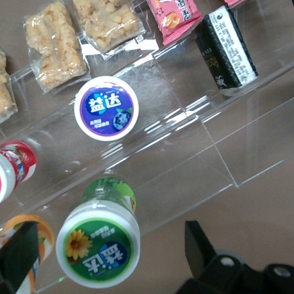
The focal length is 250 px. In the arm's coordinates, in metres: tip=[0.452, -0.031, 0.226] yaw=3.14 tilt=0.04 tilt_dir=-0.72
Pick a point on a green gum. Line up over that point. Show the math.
Green gum: at (98, 243)
Where the gripper would land: (114, 220)
Offset right in the picture ≈ -0.011 m
Offset up in the picture ≈ -0.014 m
Picture right, in the arm's axes = (cos(yaw), sin(yaw)) = (cos(3.14), sin(3.14)) = (-1.000, 0.002)
Picture up, in the arm's axes = (-sin(yaw), cos(yaw)) = (-0.002, -1.000)
Move = offset right × picture right + offset up × picture up = -0.011 × (-1.000, 0.002) + (-0.014) × (-0.002, -1.000) = (0.011, 0.014) m
Target = tip + move = (0.452, -0.031) + (0.011, 0.014) = (0.463, -0.017) m
Distance to move = √(0.011² + 0.014²) = 0.018 m
Already lined up (within 0.02 m)? 0.018 < 0.02, so yes
